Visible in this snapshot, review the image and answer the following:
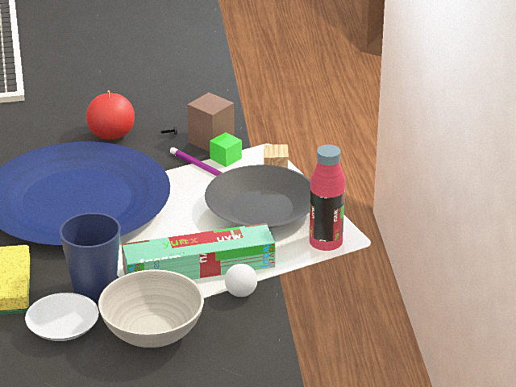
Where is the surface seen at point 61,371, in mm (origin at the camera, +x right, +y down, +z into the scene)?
(-232, 210, 1612)

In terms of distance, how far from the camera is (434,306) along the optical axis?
2459 millimetres

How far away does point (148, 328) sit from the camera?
65.76 inches

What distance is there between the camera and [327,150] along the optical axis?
1754 millimetres

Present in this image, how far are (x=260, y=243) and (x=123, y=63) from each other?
2.017 ft

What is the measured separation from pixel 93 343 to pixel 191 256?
175mm

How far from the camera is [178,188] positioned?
1940mm

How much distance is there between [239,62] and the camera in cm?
358.2

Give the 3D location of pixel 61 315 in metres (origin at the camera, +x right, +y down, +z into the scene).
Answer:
(-0.244, 0.152, 1.693)

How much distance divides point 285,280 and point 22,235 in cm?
105.0

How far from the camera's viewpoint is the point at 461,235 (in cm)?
222.3

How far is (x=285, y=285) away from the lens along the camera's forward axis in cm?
277.5

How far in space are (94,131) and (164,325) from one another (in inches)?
17.89

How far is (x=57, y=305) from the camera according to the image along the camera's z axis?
66.95 inches

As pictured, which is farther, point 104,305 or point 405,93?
point 405,93

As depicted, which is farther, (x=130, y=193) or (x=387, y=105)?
(x=387, y=105)

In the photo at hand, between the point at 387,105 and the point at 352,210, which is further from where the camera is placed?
the point at 352,210
